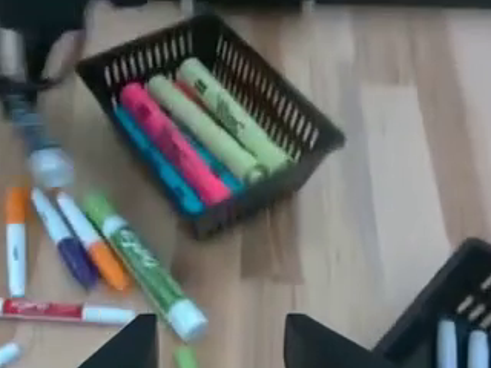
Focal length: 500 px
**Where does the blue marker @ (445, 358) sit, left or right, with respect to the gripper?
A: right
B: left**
A: right

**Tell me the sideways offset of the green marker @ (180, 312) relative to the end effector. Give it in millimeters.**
7 millimetres left.

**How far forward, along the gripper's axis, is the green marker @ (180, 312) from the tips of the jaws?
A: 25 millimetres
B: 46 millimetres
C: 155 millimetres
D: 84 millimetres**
C: 155 millimetres

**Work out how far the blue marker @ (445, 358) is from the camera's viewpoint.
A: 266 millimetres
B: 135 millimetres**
A: 266 millimetres

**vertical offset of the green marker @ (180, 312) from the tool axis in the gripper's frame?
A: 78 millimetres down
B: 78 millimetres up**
A: 78 millimetres down

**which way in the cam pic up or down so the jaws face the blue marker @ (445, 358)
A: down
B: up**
A: down

